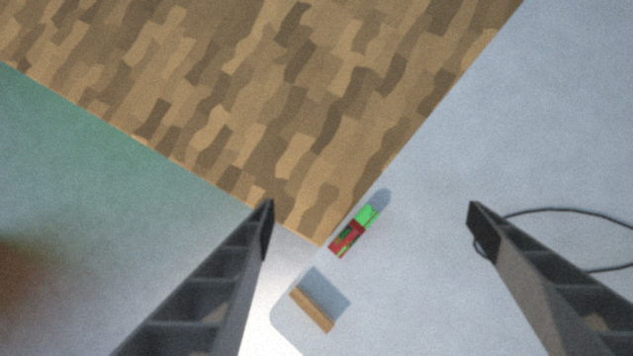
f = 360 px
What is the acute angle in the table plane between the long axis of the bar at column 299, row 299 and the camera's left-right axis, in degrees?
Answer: 43
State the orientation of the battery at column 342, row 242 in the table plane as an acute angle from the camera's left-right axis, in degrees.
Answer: 47
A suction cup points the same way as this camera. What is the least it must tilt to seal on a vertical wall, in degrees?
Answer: 78
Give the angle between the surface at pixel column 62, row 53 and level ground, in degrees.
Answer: 0
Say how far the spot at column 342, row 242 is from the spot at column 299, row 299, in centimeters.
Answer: 8.0
